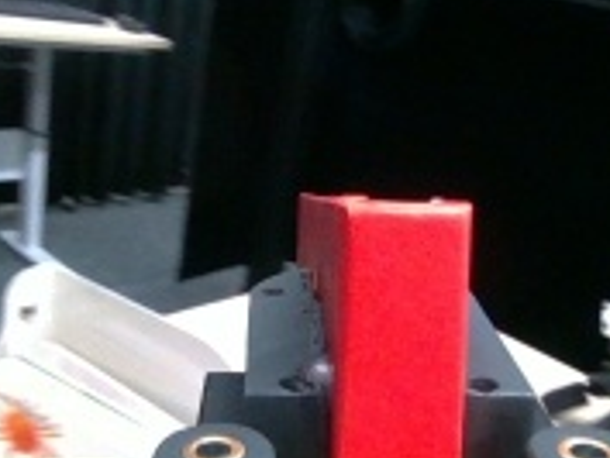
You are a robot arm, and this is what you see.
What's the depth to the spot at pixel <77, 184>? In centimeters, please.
281
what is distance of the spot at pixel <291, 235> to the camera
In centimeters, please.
204
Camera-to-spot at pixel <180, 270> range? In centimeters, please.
194
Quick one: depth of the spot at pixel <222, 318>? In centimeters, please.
72
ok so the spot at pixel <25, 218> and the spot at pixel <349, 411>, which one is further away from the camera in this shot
spot at pixel <25, 218>
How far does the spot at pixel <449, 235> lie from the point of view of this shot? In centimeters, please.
7
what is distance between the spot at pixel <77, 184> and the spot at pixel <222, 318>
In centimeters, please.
224
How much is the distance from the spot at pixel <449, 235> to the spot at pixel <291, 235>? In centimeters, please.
197
